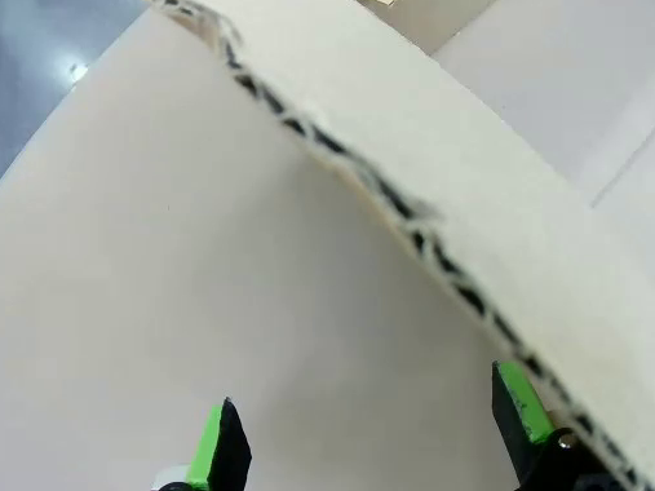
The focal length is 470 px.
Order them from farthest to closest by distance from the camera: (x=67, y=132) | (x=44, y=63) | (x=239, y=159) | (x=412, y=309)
(x=44, y=63) → (x=67, y=132) → (x=239, y=159) → (x=412, y=309)

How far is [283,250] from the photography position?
26.0 centimetres

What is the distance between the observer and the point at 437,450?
0.230m

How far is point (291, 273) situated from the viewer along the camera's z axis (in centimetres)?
25.8

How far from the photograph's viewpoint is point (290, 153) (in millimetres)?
266

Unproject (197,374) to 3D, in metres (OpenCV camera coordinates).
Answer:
(-0.077, 0.076, 0.263)

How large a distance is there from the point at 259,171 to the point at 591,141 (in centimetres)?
19.3

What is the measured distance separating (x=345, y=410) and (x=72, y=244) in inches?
8.40

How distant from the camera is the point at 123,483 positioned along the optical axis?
26.6 centimetres

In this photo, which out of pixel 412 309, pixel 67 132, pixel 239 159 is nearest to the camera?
pixel 412 309

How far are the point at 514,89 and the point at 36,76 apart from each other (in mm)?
1795

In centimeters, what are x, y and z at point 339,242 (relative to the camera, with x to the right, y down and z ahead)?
(0.6, -0.2, 25.4)

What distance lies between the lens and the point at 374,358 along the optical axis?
0.798ft

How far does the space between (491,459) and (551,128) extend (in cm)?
18.4

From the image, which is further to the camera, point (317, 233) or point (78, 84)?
point (78, 84)

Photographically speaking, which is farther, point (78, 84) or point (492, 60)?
point (78, 84)

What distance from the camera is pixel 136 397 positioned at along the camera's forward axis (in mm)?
270

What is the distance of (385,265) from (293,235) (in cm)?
5.4

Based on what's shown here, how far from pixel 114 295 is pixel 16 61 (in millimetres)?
1833

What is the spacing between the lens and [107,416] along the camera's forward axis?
0.895 ft

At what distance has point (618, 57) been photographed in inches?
9.07

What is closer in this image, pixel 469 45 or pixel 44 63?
pixel 469 45

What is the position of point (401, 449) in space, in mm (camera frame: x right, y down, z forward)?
(40, 109, 234)
